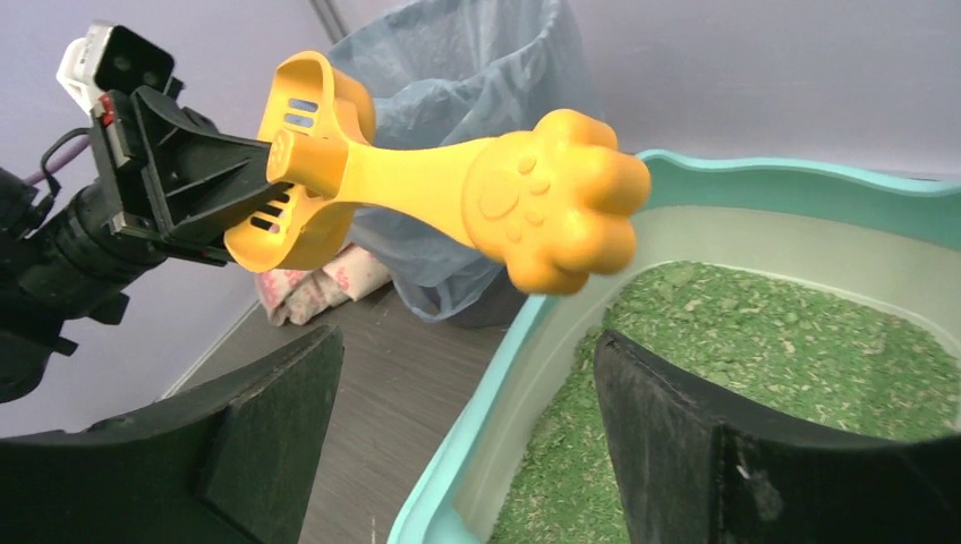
Q: If you swept your gaze across the photo from one side edge to the other, which edge, left or right, should you start from to reach the green litter at pixel 822,357 as early as possible?
A: right
Q: Compared with the left side of the image, does the right side show less or more of the green litter at pixel 822,357?
A: more
